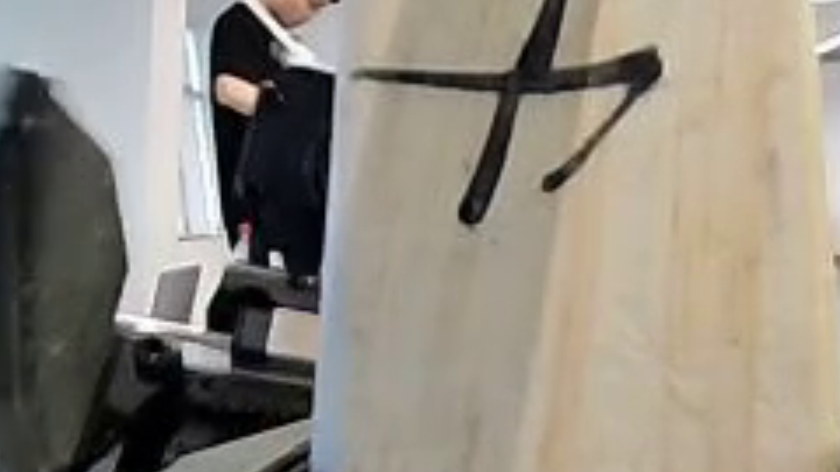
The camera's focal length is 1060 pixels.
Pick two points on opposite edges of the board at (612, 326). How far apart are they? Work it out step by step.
Physical span ~ 4.1 cm
Opposite edges: (323, 326), (834, 326)
Apparent span = 834 - 323 = 511 px
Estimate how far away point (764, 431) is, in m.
0.08
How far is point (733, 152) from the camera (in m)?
0.09
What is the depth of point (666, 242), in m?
0.08
